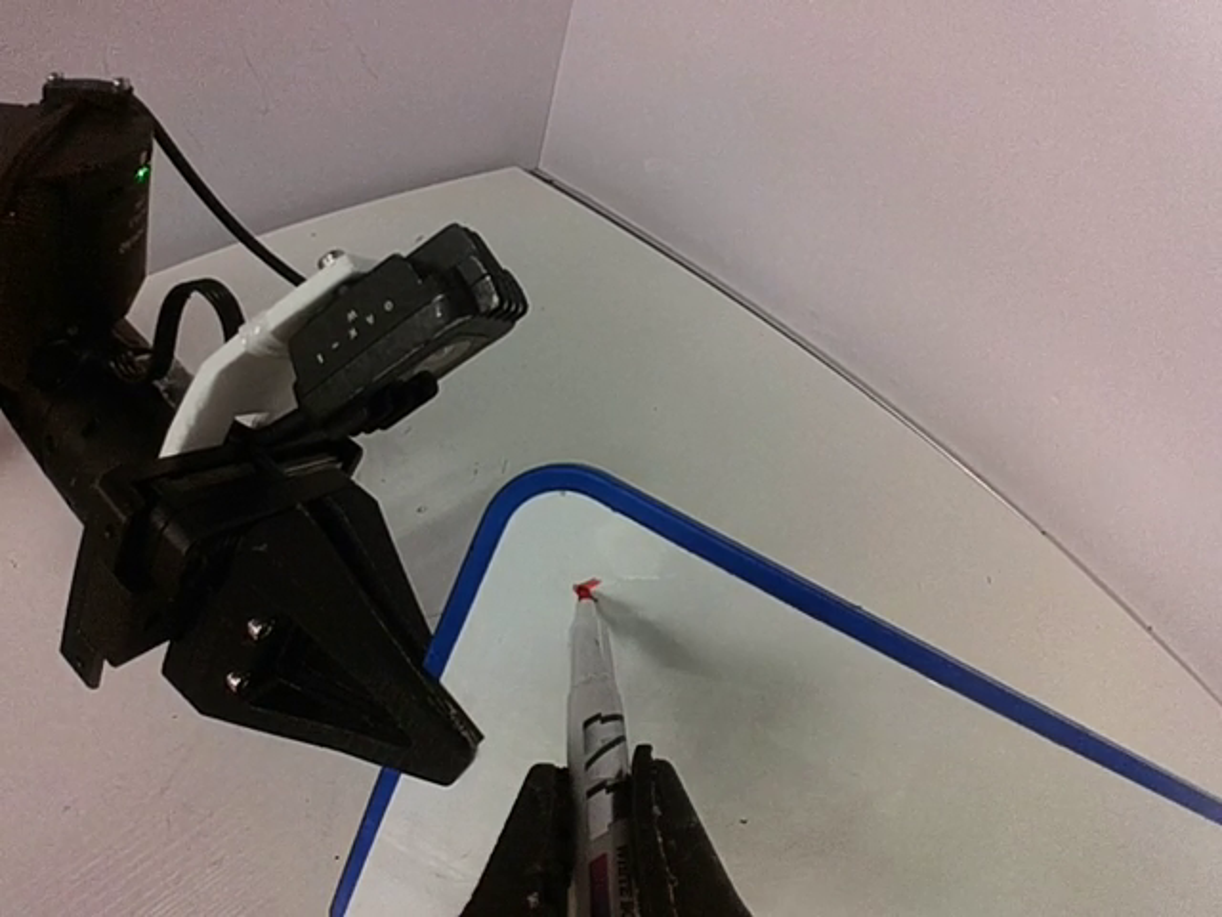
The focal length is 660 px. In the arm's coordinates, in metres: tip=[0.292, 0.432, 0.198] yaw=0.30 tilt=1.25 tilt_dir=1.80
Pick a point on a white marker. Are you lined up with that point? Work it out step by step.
White marker: pixel (594, 698)
Spot straight below the gripper: (612, 789)
Offset right in the picture ≈ -0.002 m
Offset up in the picture ≈ 0.017 m
Picture right, in the arm's axes = (cos(yaw), sin(yaw)) = (cos(0.30), sin(0.30)) = (0.955, 0.296)
Picture up, in the arm's axes = (-sin(yaw), cos(yaw)) = (-0.296, 0.955)
Move = offset right × picture right + offset up × picture up = -0.002 × (0.955, 0.296) + 0.017 × (-0.296, 0.955) = (-0.007, 0.016) m
Target = tip + move = (0.292, 0.432) + (-0.007, 0.016) = (0.285, 0.448) m
Length of the move = √((-0.007)² + 0.016²) = 0.017 m
Lined up (within 0.02 m)? 0.017 < 0.02, so yes
